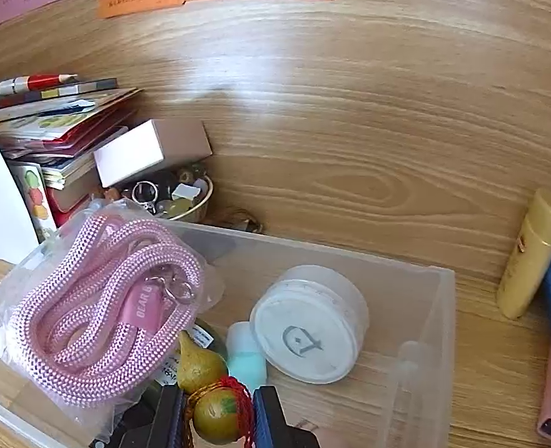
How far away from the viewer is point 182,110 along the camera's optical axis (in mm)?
337

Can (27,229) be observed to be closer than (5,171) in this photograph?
No

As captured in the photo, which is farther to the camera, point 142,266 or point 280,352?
point 280,352

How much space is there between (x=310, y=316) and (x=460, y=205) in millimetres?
179

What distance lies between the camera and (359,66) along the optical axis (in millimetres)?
271

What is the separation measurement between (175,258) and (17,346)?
0.099 meters

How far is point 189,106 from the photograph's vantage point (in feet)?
1.091

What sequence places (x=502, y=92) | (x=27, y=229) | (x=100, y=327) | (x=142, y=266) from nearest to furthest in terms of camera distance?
(x=100, y=327) < (x=142, y=266) < (x=502, y=92) < (x=27, y=229)

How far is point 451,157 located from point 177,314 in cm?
23.2

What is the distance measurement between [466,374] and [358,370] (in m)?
0.081

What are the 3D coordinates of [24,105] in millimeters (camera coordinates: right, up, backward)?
(-231, 127, -304)

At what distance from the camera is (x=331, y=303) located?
19.3 cm

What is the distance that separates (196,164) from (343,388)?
0.227 metres

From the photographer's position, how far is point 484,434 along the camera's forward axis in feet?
0.620

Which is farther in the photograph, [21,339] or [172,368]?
[172,368]

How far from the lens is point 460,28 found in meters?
0.229

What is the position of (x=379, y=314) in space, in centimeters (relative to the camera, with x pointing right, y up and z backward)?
(6.4, -5.2, -22.3)

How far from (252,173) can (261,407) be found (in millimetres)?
264

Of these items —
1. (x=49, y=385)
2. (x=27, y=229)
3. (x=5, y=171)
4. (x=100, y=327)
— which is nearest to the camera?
(x=49, y=385)

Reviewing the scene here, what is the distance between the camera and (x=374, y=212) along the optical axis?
12.79 inches

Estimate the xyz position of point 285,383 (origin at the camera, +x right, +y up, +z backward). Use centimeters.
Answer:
(0.8, -9.7, -22.3)

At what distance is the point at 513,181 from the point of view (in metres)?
0.267

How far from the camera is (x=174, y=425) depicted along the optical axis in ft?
0.281
